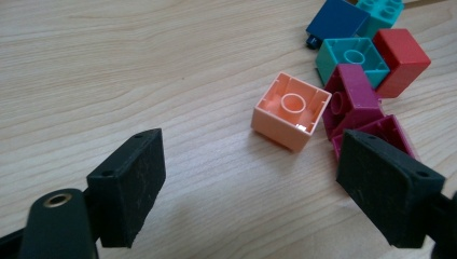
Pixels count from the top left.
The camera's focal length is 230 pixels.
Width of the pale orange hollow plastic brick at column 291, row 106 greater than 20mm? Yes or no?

Yes

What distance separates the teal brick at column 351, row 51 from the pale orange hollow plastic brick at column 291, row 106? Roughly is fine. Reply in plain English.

Between the teal brick at column 351, row 51 and the pale orange hollow plastic brick at column 291, row 106, the distance is 60mm.

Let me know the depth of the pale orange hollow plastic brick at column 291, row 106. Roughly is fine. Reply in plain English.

The range from the camera to the pale orange hollow plastic brick at column 291, row 106 is 133mm.

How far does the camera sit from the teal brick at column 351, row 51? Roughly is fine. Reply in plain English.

The scene depth at the teal brick at column 351, row 51 is 150mm.

